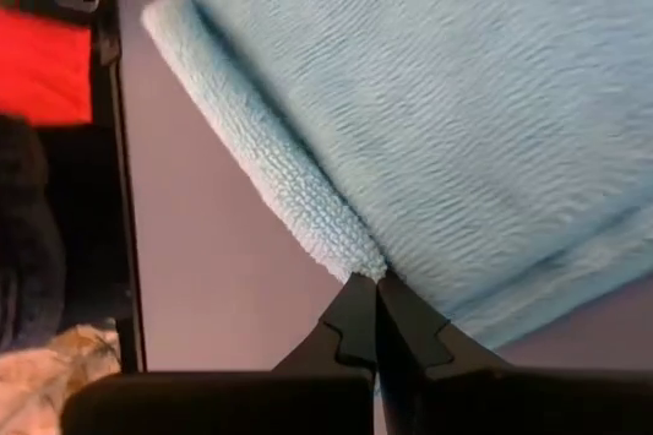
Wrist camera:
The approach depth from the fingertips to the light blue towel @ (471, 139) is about 6 millimetres.
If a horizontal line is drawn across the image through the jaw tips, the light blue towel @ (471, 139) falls above it.
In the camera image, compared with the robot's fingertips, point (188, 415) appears lower.
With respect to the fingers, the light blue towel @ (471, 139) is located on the right.
